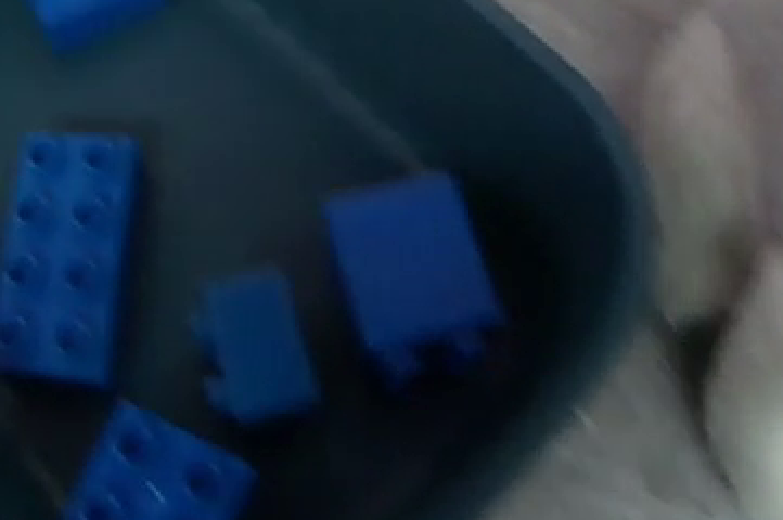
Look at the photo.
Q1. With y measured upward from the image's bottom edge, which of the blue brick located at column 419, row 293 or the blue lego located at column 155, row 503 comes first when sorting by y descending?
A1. The blue brick

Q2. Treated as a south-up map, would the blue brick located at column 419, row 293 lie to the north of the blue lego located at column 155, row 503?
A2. No

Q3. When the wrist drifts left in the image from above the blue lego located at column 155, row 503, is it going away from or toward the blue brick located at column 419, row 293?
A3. Away from

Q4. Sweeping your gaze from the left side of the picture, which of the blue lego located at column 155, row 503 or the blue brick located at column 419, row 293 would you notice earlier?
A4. The blue lego

